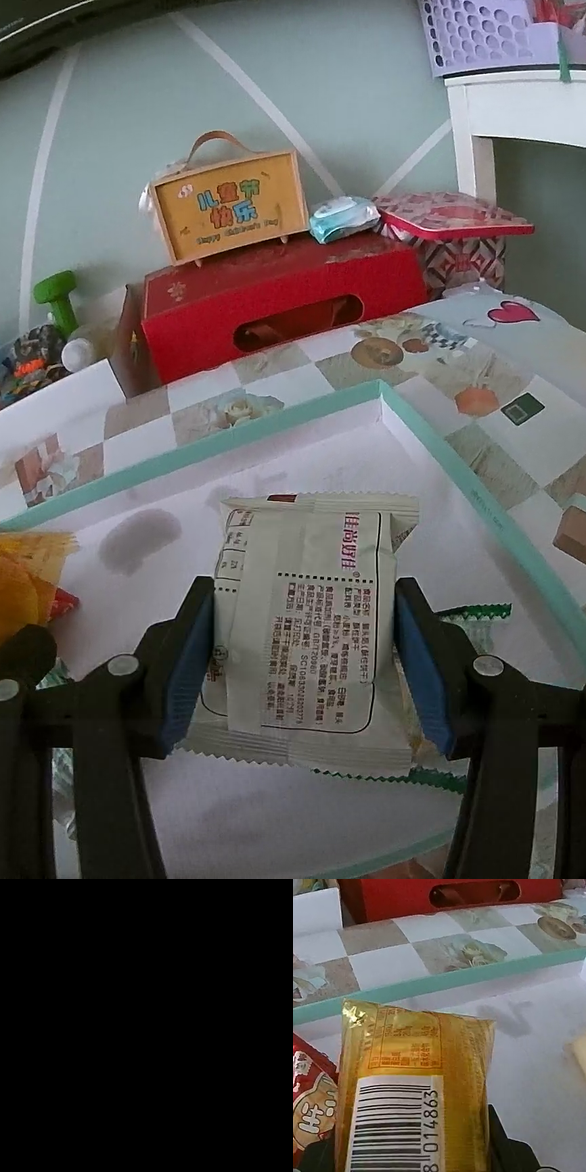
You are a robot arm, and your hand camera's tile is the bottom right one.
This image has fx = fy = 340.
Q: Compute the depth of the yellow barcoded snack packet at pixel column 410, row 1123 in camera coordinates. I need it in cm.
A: About 8.5 centimetres.
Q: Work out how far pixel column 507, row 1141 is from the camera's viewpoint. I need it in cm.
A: About 9.4 centimetres.
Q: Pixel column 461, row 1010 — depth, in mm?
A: About 259 millimetres.
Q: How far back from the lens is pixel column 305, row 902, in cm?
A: About 32.4 centimetres.
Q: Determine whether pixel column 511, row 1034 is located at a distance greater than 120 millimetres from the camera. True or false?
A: True.
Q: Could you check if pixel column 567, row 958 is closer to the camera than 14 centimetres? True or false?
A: False.
